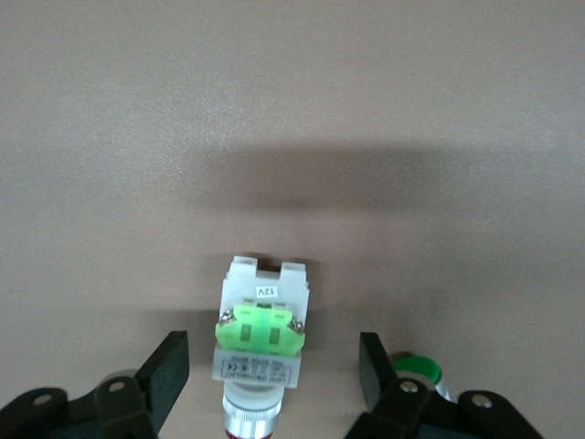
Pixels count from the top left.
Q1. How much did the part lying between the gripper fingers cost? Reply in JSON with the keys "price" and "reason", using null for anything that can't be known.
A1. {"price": null, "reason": "The photo doesn't show what the part cost, so I can't tell."}

Q2. distance gripper fingertips→the spot located at (260, 352)? Roughly is fine. Spell it out.
A2. Two centimetres.

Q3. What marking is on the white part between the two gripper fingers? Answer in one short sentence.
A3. It has small labels with dark printed characters on them.

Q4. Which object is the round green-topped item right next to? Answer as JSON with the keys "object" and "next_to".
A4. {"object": "round green-topped item", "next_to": "right gripper finger"}

